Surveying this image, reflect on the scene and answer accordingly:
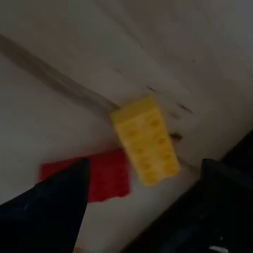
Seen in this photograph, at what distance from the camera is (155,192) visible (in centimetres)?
22.0

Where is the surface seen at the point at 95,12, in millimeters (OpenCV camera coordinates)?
(-17, -65, 129)

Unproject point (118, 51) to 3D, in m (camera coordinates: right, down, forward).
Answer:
(-0.005, -0.047, 0.143)

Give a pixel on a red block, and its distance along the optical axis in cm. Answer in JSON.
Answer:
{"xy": [109, 176], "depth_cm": 17.0}

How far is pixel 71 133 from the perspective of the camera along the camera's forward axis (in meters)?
0.165

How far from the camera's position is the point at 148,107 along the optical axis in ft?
0.511

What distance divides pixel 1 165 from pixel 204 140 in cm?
16.5

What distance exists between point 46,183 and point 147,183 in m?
0.114

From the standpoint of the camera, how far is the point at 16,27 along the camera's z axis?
0.406ft

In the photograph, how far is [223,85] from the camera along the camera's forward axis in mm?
176

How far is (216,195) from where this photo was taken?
9.1cm

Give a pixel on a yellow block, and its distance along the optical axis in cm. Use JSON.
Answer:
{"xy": [145, 140], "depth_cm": 15.9}

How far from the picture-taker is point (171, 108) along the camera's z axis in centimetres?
17.5

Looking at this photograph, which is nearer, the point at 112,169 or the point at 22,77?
the point at 22,77

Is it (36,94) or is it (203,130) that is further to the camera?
(203,130)

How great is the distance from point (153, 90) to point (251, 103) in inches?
3.60

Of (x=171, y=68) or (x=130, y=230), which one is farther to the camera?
(x=130, y=230)

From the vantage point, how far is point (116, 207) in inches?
8.57

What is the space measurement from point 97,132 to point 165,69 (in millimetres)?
66
